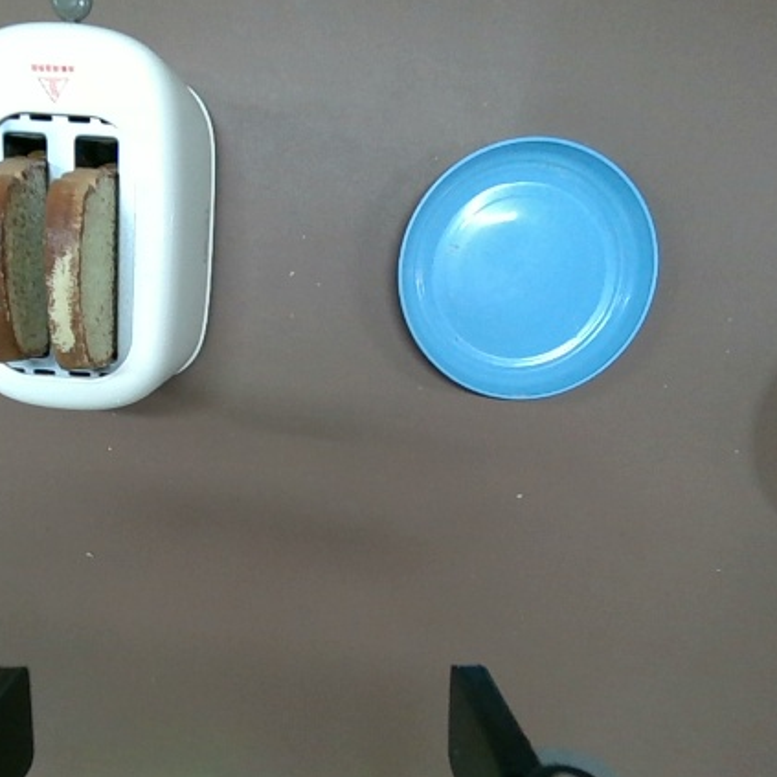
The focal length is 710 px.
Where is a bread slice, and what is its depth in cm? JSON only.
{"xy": [6, 193], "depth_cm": 35.2}
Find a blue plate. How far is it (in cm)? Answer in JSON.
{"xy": [528, 258], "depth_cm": 55.8}
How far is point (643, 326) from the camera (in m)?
0.574
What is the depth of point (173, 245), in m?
0.424
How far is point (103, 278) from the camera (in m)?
0.405
